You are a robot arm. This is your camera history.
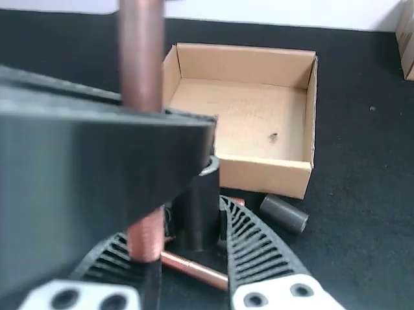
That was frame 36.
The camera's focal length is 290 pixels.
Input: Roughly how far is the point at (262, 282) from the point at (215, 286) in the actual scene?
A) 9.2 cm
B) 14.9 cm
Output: B)
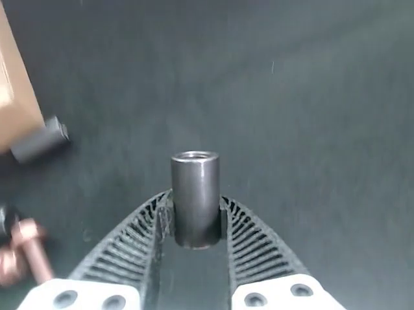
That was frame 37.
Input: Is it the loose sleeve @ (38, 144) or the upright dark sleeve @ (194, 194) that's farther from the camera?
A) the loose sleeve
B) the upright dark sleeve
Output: A)
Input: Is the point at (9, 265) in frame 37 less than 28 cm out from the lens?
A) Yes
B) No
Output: A)
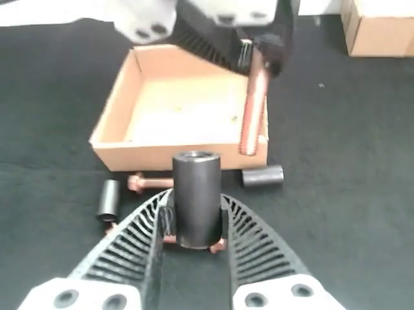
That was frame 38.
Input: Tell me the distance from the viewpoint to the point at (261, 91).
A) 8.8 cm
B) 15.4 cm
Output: B)
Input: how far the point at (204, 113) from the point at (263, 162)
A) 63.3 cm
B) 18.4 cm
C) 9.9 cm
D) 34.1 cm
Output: C)
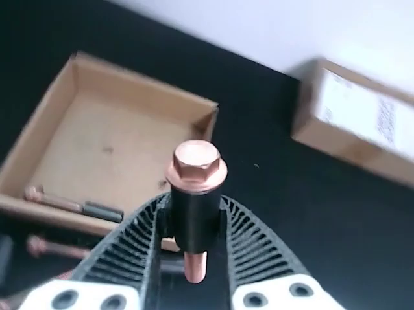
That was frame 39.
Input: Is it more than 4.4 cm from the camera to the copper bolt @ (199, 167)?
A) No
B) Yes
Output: B)
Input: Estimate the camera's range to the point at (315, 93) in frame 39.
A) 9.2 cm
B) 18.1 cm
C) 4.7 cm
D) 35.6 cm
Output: D)
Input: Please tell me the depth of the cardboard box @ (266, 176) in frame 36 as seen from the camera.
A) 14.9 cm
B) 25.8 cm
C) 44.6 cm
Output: B)
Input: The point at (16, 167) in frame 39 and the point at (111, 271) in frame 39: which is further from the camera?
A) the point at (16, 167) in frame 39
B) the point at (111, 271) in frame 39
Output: A)
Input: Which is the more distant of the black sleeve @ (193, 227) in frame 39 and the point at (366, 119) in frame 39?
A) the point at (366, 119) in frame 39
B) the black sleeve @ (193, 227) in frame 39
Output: A)
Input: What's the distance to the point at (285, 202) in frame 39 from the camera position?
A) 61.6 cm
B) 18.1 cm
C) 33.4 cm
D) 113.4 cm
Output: C)
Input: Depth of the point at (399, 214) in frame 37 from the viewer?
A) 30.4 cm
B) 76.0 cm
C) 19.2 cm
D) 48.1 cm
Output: C)
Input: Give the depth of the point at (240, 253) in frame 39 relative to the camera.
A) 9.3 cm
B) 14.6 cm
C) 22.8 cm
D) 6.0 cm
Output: A)
